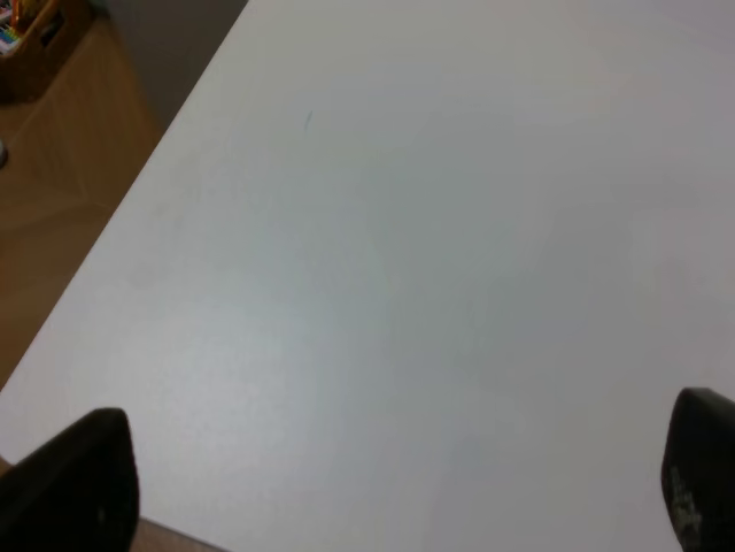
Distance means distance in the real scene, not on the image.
What is the distance between point x=628, y=469 and point x=219, y=108, measured point to point? Tell me briefly. Straight line: 12.5 inches.
Report the depth value at point x=465, y=508. Tell me briefly. Roughly 13.1 inches from the viewpoint.
Camera-wise, point x=84, y=430 or point x=264, y=213, which is closer? Tell me briefly. Point x=84, y=430, I think.
I'd like to know the distance between point x=84, y=430 and point x=264, y=213. Tell me briefly. Roughly 12.5 inches in a straight line.
Which is farther from the spot the photo was taken from, point x=724, y=202 or point x=450, y=490? Answer in a sentence. That's point x=724, y=202.
Which is farther from the spot the photo was taken from, point x=628, y=469 or point x=219, y=108? Answer in a sentence. Point x=219, y=108 lies farther out.
